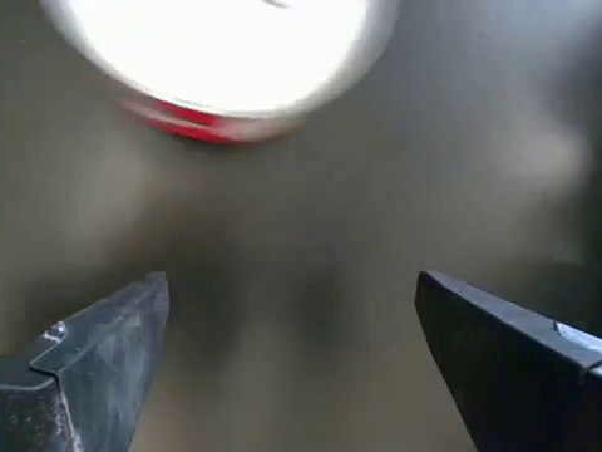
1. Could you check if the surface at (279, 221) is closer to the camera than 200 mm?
yes
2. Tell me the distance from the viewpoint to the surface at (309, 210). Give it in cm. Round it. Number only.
14
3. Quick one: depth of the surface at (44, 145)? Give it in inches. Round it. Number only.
5
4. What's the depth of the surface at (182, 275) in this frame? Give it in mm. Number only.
129
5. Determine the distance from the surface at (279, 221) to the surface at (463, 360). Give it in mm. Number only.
72
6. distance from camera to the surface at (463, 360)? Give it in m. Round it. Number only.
0.09
